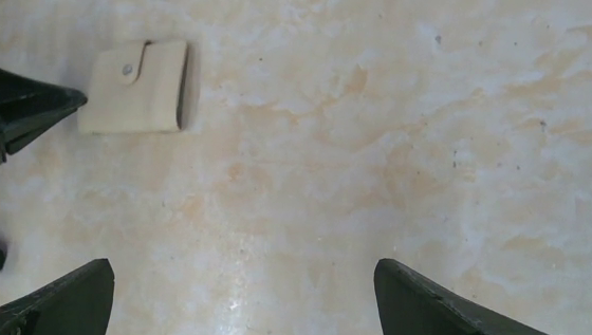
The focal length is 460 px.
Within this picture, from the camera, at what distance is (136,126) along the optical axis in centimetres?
38.5

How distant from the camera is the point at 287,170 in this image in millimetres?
338

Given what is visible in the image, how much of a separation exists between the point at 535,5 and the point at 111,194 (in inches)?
13.75

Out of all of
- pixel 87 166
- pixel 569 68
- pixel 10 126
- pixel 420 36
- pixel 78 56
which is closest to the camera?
pixel 569 68

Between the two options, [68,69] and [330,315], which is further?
[68,69]

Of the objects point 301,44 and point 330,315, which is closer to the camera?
point 330,315

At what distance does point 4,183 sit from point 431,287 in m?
0.491

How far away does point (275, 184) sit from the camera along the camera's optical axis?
1.116 feet

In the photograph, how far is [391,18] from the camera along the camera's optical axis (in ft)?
1.073

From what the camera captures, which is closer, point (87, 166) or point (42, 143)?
point (87, 166)

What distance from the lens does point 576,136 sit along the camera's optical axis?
0.273 metres

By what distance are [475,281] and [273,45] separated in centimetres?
22.0

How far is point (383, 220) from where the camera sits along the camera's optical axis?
30.6 cm

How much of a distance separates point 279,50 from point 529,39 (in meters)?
0.166

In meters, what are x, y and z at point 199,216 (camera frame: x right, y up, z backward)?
(-0.078, -0.039, -0.361)

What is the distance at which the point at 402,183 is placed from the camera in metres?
0.305

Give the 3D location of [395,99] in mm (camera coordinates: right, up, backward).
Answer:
(66, 44, -316)

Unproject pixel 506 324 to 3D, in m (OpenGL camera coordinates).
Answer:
(0.042, -0.032, -0.093)

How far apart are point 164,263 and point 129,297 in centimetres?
4.8

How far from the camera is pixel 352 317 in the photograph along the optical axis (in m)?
0.302

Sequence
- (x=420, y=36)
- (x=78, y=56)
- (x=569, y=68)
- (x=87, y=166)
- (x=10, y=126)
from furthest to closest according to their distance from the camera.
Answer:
1. (x=78, y=56)
2. (x=87, y=166)
3. (x=10, y=126)
4. (x=420, y=36)
5. (x=569, y=68)

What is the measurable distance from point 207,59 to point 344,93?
0.408 ft

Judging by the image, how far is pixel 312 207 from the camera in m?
0.326
